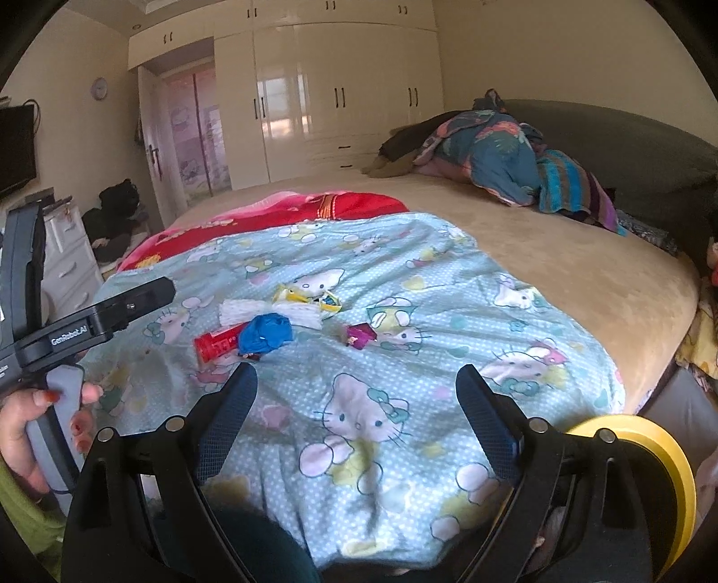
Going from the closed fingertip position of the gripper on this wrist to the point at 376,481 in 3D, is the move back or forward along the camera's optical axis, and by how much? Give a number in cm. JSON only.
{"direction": "forward", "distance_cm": 5.3}

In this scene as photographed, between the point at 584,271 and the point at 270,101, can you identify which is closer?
the point at 584,271

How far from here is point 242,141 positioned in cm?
223.9

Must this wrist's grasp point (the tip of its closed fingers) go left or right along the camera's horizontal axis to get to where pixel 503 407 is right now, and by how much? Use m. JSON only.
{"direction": "right", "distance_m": 0.049}

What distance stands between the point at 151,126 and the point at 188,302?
2821 millimetres

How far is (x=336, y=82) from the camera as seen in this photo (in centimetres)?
215.1

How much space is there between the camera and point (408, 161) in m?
1.466

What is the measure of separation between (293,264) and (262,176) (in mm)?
2474

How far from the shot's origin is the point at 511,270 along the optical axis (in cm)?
50.1

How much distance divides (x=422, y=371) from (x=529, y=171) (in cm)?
99.8

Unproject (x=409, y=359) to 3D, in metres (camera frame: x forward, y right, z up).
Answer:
(0.302, 0.059, -0.074)

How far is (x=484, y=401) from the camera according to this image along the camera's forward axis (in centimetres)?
8.4

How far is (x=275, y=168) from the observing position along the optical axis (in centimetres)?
249.1

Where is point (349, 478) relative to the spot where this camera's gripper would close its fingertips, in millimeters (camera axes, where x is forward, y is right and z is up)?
(65, -7, -118)

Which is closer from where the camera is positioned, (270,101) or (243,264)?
(243,264)

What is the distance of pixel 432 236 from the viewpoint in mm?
560

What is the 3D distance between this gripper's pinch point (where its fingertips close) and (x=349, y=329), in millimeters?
146

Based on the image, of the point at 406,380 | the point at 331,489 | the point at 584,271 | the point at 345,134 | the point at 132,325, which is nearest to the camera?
the point at 331,489

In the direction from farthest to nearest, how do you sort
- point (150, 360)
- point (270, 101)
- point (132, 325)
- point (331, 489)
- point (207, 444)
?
1. point (270, 101)
2. point (132, 325)
3. point (150, 360)
4. point (331, 489)
5. point (207, 444)

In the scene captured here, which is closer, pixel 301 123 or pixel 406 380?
pixel 406 380

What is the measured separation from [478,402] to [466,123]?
1.382 metres

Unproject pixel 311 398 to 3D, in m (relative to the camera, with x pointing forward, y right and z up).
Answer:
(0.263, -0.046, -0.106)

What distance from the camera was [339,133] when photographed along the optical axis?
96.80 inches

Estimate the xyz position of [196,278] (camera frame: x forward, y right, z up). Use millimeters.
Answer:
(496, -327, 32)

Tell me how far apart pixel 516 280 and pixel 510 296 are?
63 millimetres

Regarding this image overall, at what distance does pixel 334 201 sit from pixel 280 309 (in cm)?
50.7

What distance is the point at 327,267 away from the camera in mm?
496
